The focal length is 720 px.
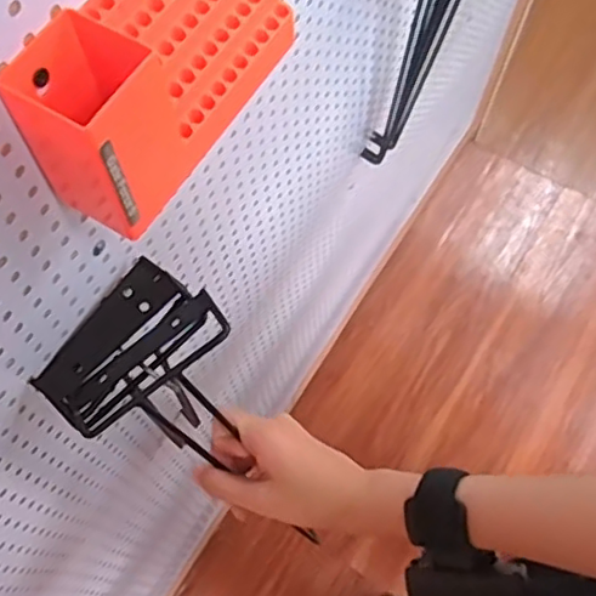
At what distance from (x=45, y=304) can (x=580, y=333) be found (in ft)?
4.312

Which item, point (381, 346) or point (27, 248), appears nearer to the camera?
point (27, 248)

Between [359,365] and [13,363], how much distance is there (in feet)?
3.506

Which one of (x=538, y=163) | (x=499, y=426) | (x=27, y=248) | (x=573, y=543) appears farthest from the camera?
(x=538, y=163)

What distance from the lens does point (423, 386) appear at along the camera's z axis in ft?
4.640

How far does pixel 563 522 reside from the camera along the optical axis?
14.87 inches

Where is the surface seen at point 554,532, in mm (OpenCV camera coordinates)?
(134, 123, 381)

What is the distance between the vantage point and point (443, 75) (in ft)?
4.503

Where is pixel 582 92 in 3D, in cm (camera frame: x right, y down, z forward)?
(74.7, -53.9, 196.5)

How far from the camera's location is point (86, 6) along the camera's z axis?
289 mm

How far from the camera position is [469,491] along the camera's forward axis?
407mm

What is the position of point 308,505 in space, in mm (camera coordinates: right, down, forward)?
(6, 126, 433)

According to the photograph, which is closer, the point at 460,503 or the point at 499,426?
the point at 460,503

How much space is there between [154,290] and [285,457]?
12.8 centimetres

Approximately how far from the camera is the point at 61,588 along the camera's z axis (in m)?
0.655

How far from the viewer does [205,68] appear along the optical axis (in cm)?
33.2

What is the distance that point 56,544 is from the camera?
57.3cm

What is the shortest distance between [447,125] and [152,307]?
1165 millimetres

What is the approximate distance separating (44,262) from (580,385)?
4.246 ft

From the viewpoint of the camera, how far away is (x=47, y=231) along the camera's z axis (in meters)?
0.349

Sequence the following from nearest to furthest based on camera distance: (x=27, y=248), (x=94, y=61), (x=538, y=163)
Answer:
(x=94, y=61)
(x=27, y=248)
(x=538, y=163)

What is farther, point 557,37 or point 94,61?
point 557,37

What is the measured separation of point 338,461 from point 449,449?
97.0 centimetres
